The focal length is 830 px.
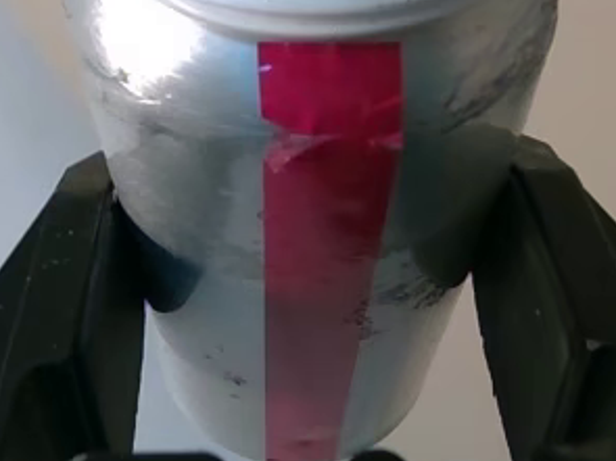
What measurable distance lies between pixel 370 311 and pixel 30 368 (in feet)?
0.129

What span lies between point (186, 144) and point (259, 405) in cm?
5.4

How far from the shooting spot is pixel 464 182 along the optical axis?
0.281 feet

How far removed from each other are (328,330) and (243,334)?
0.010 meters

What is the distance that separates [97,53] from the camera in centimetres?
7.6

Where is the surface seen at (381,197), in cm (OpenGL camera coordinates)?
(0.7, 0.3, -8.0)

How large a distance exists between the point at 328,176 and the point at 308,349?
34mm

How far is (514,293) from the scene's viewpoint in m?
0.098

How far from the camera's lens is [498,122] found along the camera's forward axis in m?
0.081

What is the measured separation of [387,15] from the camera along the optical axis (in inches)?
2.58

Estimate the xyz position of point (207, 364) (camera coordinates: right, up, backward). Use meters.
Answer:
(-0.014, -0.018, -0.114)

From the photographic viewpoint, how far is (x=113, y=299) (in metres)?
0.094

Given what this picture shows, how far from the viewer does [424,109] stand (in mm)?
73

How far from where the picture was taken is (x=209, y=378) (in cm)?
11.8

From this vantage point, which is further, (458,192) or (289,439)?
(289,439)

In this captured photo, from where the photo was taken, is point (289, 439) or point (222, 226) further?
point (289, 439)

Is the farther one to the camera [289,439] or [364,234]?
[289,439]

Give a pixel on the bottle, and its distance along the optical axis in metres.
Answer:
(314,105), 0.071 metres
